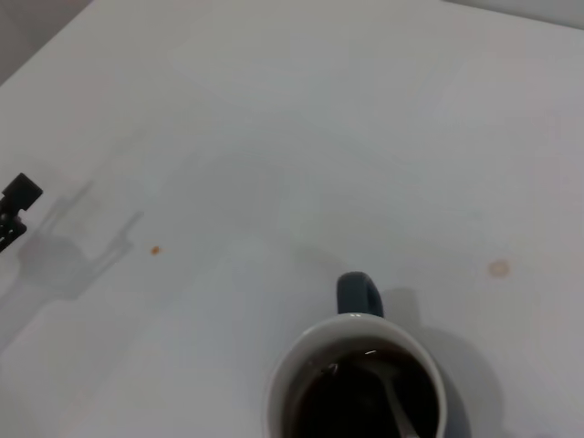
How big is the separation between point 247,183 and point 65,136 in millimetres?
210

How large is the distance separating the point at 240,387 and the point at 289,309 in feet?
0.182

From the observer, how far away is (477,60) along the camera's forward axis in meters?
0.417

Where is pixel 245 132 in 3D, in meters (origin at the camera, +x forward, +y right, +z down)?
(0.451, -0.043, -0.072)

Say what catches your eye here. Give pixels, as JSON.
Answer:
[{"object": "cup", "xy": [358, 296]}]

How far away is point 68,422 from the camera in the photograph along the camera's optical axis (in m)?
0.356

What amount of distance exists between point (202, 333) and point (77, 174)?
21.2 centimetres

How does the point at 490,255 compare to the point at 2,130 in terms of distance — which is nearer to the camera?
the point at 490,255

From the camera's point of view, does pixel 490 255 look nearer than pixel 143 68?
Yes

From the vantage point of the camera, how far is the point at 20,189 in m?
0.325

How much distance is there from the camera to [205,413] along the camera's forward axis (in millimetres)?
332

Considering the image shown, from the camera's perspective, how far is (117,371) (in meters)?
0.366

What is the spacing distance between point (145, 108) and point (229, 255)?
0.642 ft

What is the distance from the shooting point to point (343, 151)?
16.13 inches

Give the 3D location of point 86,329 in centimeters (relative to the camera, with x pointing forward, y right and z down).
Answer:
(39.1, -14.9, 7.7)

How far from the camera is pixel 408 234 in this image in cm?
35.6

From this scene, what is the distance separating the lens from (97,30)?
1.979 feet

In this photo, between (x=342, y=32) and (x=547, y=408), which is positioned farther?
(x=342, y=32)
